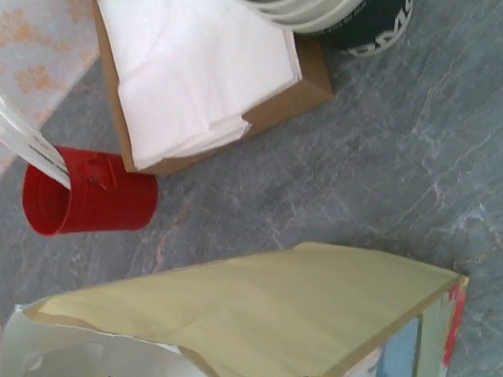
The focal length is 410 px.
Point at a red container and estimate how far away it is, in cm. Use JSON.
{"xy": [109, 198], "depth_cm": 42.6}
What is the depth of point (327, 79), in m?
0.336
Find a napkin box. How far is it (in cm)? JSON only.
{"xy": [311, 92], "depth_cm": 32.5}
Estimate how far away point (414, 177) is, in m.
0.307
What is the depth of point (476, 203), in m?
0.284
